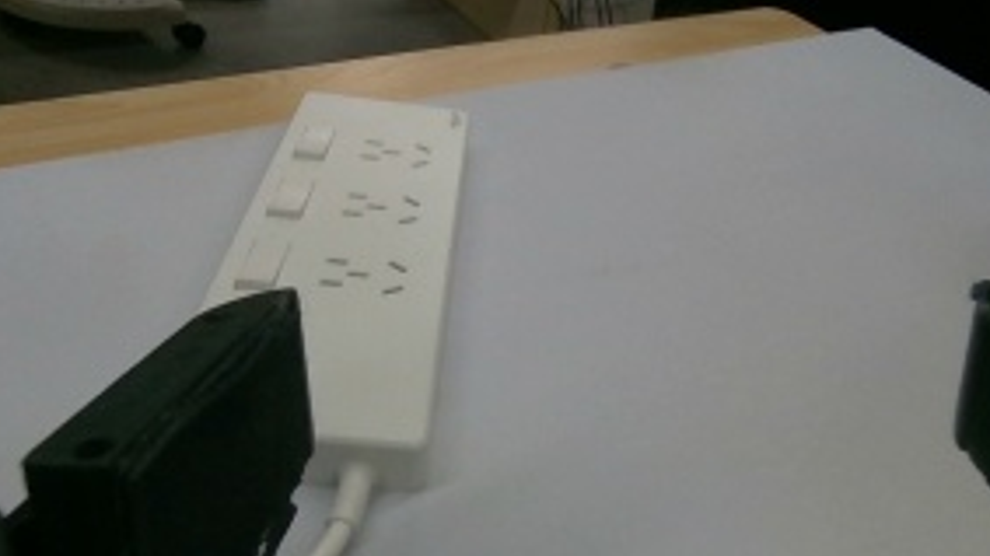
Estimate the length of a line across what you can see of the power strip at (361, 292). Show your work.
Physical size ≈ 8.4 cm
Edges: (217, 275), (442, 302)
Apparent size = √((442 − 217)² + (302 − 275)²) = 227 px
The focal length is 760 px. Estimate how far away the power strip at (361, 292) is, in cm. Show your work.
Depth = focal length × physical size ÷ apparent size = 760 × 8.4 ÷ 227 = 28.1 cm
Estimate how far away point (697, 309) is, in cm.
34.9
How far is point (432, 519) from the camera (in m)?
0.250
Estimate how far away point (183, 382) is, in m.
0.071
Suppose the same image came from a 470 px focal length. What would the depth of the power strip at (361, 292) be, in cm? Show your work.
Depth = focal length × physical size ÷ apparent size = 470 × 8.4 ÷ 227 = 17.4 cm
